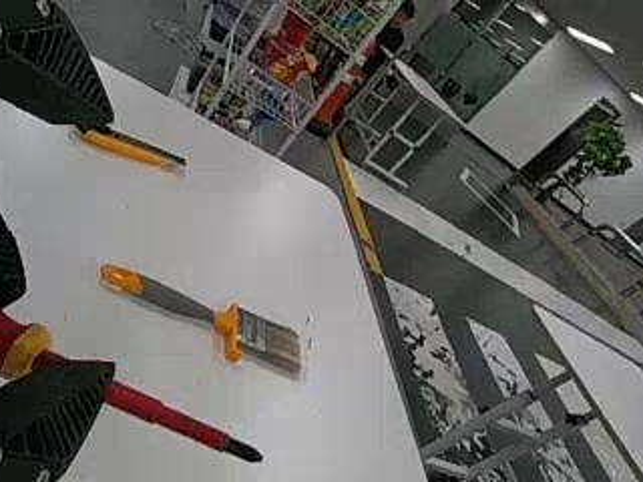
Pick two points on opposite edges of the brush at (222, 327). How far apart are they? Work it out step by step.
Actual size: about 22.4 cm
Edge pixels: (100, 274), (301, 362)
Size in pixels = sqrt((301 - 100)^2 + (362 - 274)^2) = 219 px
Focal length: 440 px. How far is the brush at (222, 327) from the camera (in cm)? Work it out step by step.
Distance = focal length * actual size / size in pixels = 440 * 22.4 / 219 = 45.0 cm
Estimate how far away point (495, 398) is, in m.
2.278
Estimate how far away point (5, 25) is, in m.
0.122
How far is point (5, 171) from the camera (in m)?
0.433
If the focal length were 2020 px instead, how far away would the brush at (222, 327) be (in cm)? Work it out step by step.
Distance = focal length * actual size / size in pixels = 2020 * 22.4 / 219 = 206.6 cm
